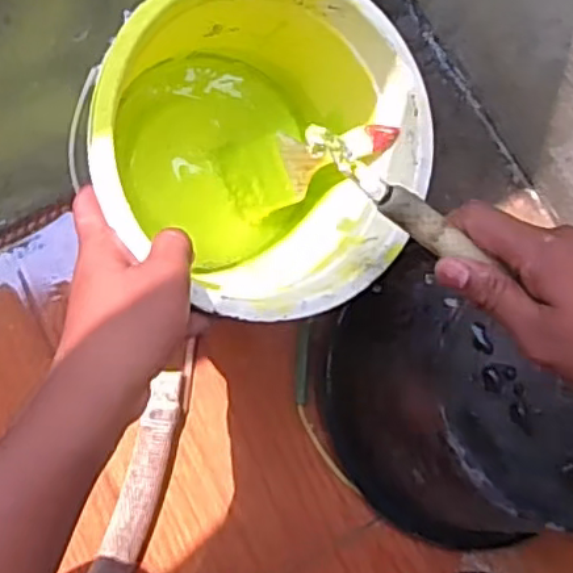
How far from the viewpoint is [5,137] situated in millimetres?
786

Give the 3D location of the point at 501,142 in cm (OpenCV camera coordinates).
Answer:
(23.5, -16.0, 81.3)

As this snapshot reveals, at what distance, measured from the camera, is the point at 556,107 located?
674 millimetres

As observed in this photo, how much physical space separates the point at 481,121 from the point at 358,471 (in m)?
0.383

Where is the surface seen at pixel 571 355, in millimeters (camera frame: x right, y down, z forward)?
(133, 29, 368)

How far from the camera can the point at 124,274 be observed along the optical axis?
0.393m

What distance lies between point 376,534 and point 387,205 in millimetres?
444

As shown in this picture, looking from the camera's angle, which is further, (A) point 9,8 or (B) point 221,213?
(A) point 9,8

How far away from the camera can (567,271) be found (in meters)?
0.374

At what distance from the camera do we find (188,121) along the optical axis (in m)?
0.626

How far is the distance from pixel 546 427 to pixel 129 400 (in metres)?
0.330

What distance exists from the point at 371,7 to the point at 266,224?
0.227 m

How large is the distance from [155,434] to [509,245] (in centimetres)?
43.4

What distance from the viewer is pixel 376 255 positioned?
1.616ft

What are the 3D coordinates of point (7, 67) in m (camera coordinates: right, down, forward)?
(-0.307, -0.240, 0.784)

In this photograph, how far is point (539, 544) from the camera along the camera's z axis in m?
0.775

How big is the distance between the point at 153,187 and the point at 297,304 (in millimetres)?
219

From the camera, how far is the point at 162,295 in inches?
15.48

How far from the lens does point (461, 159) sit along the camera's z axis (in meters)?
0.813

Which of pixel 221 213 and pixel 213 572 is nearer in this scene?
pixel 221 213
